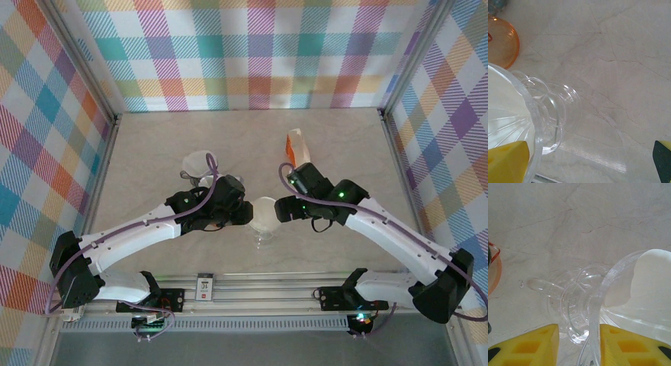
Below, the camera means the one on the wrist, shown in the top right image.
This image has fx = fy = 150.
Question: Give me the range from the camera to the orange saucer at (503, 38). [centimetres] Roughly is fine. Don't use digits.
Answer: Twenty-nine centimetres.

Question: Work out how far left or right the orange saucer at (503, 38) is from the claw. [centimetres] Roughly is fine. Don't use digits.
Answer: Seventeen centimetres to the left.

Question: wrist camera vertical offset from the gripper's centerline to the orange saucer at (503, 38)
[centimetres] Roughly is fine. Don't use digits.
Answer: Four centimetres up.

